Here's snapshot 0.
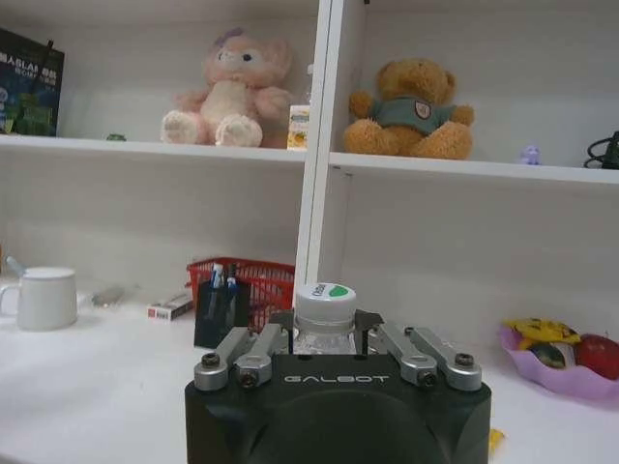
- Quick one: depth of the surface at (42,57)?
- ~0.959m.
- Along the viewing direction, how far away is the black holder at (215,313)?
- ~0.634m.
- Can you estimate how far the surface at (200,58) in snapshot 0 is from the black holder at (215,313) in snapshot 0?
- ~0.622m.
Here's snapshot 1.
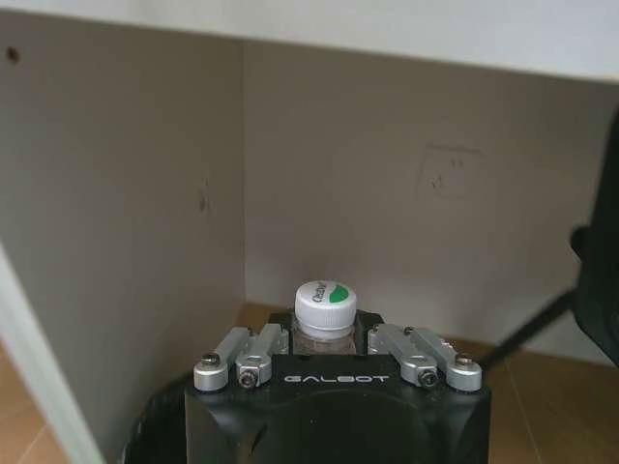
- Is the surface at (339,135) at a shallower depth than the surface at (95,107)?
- Nope.
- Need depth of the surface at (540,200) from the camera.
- ~0.564m.
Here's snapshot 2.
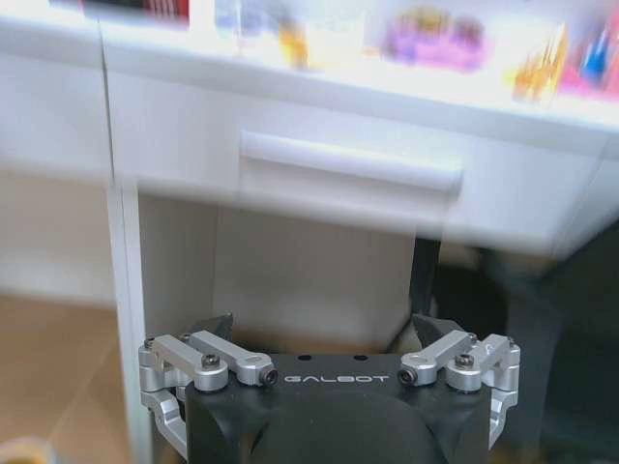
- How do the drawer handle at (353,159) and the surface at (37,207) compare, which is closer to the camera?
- The drawer handle at (353,159).
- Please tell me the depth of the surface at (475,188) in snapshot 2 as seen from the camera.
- ~0.388m.
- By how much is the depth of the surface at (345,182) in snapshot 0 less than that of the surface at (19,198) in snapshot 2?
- 0.178m.
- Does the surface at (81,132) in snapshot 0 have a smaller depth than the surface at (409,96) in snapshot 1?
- Nope.
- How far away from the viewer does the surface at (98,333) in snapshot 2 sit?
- ~1.011m.
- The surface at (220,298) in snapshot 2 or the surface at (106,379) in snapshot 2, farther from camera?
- The surface at (220,298) in snapshot 2.
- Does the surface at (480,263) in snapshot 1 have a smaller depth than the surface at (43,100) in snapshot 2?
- Nope.
